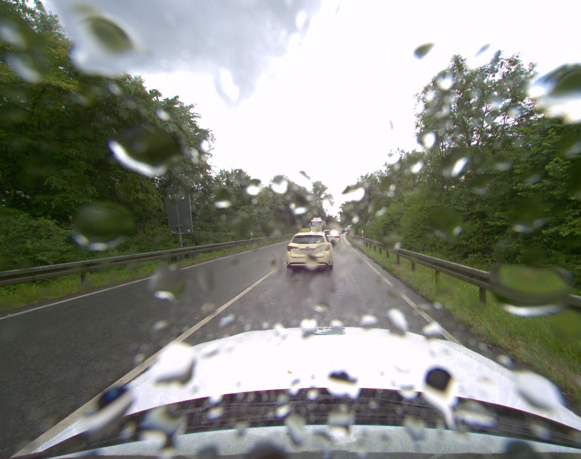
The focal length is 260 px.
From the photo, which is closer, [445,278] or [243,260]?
[445,278]

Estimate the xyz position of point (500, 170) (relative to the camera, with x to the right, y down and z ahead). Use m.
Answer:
(7.45, -2.05, 8.53)

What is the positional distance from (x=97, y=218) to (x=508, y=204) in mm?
19302

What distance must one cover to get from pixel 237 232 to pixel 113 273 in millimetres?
16192

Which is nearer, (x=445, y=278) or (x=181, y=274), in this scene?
(x=445, y=278)

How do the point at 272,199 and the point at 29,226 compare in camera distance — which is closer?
the point at 29,226

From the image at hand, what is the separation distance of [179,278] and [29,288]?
3470 millimetres

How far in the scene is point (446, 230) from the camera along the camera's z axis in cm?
1210

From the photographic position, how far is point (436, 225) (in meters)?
14.1

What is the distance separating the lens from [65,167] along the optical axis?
12.2 meters

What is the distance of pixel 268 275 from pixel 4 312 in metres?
5.82

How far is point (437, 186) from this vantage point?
53.0 ft

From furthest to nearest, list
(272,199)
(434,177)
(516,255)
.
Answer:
(272,199) → (434,177) → (516,255)

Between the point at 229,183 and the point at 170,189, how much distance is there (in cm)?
1809

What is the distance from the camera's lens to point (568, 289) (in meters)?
5.38

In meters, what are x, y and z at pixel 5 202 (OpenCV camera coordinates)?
(-10.96, -1.05, 11.63)

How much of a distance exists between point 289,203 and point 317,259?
47156mm

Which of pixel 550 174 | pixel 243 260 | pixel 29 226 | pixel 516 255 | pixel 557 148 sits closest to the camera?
pixel 550 174

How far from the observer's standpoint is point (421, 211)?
16.7 m

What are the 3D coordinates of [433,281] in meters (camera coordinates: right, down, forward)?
(3.67, 1.32, 6.39)

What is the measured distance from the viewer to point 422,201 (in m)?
18.3

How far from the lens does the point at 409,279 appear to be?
22.6ft

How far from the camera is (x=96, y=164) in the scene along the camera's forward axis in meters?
14.3
